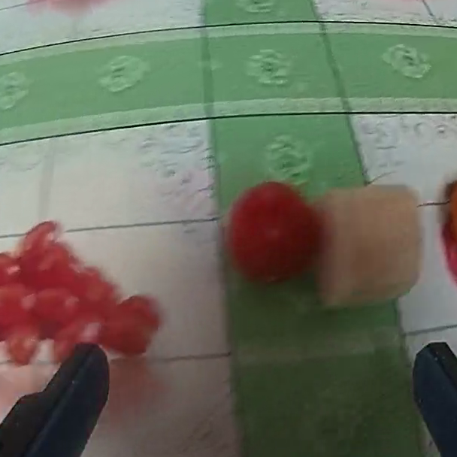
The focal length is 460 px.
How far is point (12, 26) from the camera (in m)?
0.21
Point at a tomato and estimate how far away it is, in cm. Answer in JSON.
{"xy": [272, 237], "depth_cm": 13.6}
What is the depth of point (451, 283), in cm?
15.8
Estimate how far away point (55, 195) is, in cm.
16.8
